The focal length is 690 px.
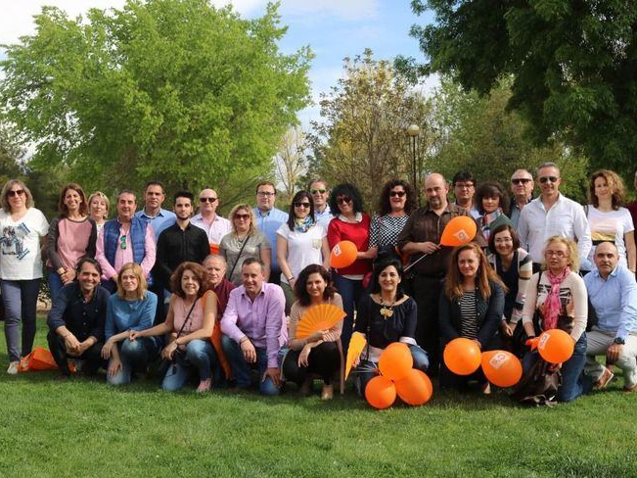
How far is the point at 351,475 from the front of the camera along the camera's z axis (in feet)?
13.0

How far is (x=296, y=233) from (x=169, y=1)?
76.7 feet

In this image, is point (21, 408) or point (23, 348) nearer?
point (21, 408)

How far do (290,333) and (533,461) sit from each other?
2680 mm

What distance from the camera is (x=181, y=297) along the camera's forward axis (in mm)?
6587

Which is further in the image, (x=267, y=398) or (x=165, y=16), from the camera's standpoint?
(x=165, y=16)

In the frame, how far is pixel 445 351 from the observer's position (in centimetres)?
567

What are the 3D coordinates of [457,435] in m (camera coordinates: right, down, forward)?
(0.95, 1.34, 4.72)

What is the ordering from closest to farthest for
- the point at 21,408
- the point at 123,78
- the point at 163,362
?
1. the point at 21,408
2. the point at 163,362
3. the point at 123,78

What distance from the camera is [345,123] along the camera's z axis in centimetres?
2501

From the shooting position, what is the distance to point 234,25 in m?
28.0

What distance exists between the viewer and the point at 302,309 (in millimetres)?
6210

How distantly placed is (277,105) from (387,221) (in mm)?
23861

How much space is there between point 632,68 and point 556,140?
4.53m

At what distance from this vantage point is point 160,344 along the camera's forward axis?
6827mm

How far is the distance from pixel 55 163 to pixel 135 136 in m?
4.76

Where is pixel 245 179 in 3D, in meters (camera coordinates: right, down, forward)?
(-3.81, -3.08, 35.91)

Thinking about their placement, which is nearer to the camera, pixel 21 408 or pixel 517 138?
pixel 21 408

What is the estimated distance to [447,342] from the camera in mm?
6068

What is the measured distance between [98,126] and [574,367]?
24112 millimetres

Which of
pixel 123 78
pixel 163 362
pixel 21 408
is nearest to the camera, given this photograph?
pixel 21 408

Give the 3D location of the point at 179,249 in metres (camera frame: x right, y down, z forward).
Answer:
(-1.41, 0.10, 6.99)

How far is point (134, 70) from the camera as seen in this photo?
25521 millimetres
